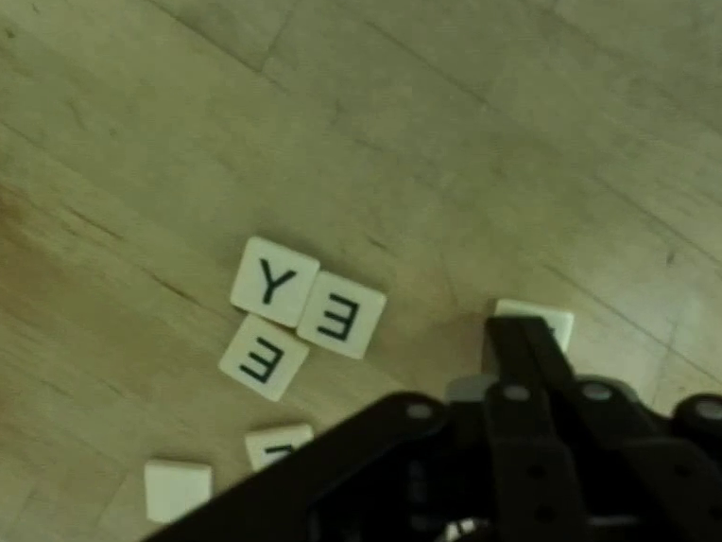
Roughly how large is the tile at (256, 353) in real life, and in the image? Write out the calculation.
Actual size ≈ 1.9 cm
Opposite edges: (232, 339), (294, 375)
Apparent size = √((294 - 232)² + (375 - 339)²) = 72 px
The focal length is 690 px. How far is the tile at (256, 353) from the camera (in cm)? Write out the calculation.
Distance = focal length · actual size / apparent size = 690 · 1.9 / 72 = 18.2 cm
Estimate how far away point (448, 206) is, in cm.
16.8
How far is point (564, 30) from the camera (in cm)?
15.4
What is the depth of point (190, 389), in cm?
19.1
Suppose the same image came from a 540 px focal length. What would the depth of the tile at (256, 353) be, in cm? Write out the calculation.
Distance = focal length · actual size / apparent size = 540 · 1.9 / 72 = 14.2 cm
